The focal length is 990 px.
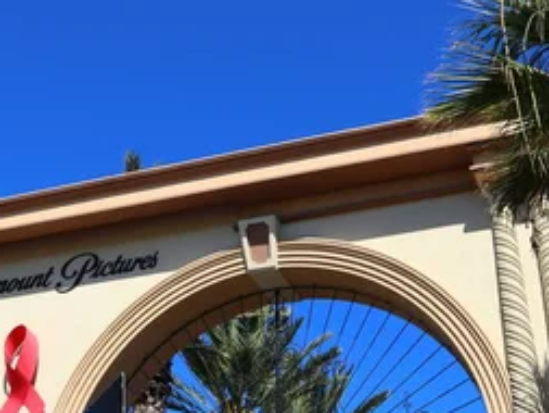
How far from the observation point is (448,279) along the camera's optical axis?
10.7 meters

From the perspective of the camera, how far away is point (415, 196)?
37.2 feet

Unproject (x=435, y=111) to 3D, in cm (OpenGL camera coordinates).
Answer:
(141, 83, -879)

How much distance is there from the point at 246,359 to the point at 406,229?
10.5m

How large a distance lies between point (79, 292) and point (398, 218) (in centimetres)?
407

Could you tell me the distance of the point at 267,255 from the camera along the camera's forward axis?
11570mm

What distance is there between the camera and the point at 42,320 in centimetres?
1227

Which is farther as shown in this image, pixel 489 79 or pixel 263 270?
pixel 263 270

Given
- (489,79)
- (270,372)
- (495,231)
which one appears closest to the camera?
(489,79)

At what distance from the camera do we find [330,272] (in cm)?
1139

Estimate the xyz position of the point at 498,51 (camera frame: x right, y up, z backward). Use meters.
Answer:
(1.91, 1.32, -8.55)

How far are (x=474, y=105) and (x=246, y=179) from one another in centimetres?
386

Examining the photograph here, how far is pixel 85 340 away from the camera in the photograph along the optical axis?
11878 mm

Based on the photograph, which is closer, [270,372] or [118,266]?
[118,266]

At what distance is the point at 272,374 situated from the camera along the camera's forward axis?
2080 centimetres

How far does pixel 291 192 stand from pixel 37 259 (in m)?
3.54

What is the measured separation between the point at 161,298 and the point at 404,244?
2.97 m

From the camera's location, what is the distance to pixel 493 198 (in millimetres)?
10454

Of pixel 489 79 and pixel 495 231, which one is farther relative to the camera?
pixel 495 231

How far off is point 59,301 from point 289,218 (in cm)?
310

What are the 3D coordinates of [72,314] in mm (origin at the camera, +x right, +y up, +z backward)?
(-2487, -1325, -12176)

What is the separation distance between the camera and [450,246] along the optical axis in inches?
428

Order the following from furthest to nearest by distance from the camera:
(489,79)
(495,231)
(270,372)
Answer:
(270,372)
(495,231)
(489,79)
